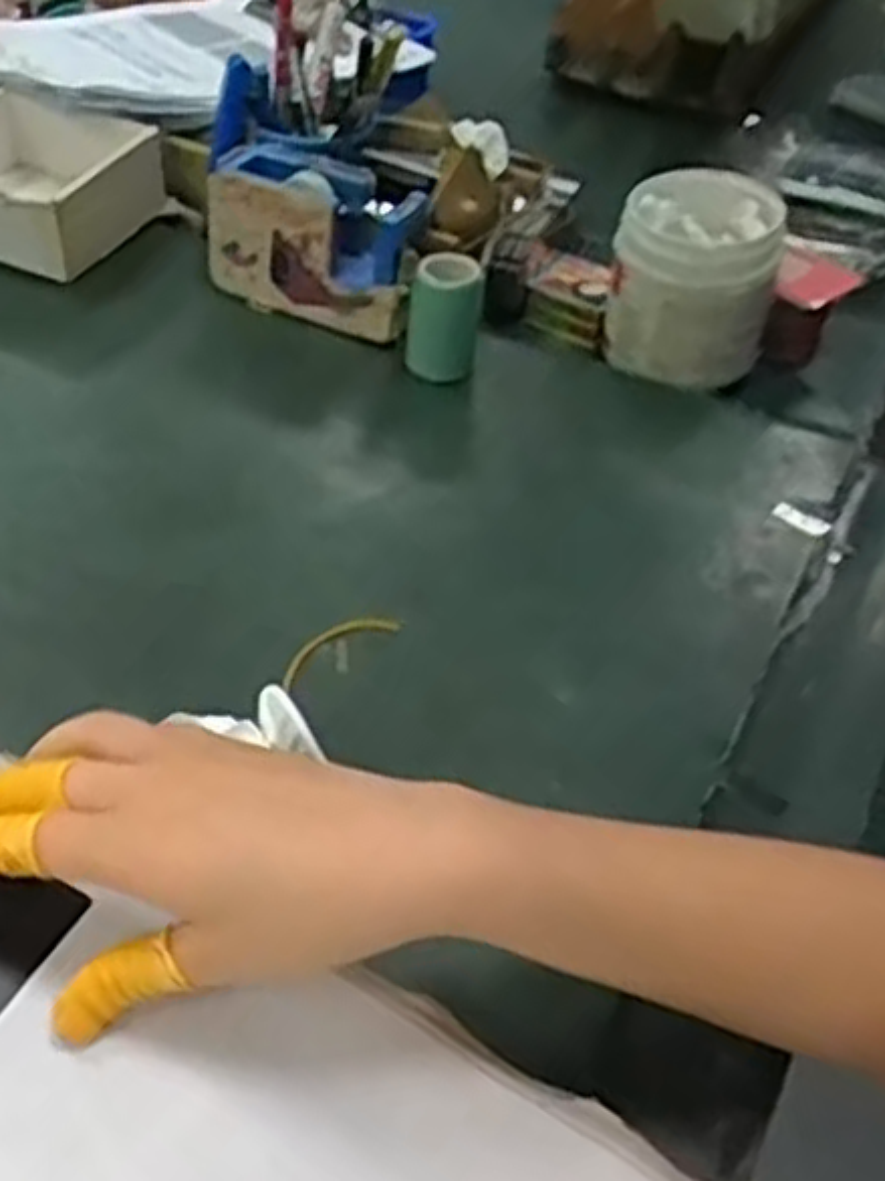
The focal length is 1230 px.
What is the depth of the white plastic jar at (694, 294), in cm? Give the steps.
Edge pixels: (696, 168), (696, 391)
True span ~ 13.9 cm
Span in the image = 391 - 168 = 223 px
Depth = focal length * true span / span in the image = 1230 * 13.9 / 223 = 76.7 cm
